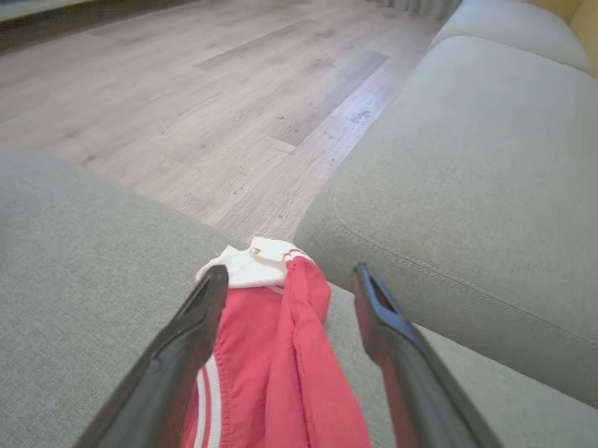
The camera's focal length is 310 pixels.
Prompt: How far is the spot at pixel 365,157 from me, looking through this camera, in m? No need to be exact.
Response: 0.49 m.

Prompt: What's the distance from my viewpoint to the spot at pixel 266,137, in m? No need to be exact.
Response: 1.14 m.

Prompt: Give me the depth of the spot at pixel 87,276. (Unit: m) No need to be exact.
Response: 0.25 m.

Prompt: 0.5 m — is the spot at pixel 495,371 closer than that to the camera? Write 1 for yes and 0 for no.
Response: 1

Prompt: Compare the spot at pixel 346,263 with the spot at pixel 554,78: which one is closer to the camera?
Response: The spot at pixel 346,263.

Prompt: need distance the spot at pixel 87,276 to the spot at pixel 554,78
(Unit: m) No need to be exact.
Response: 1.11 m.

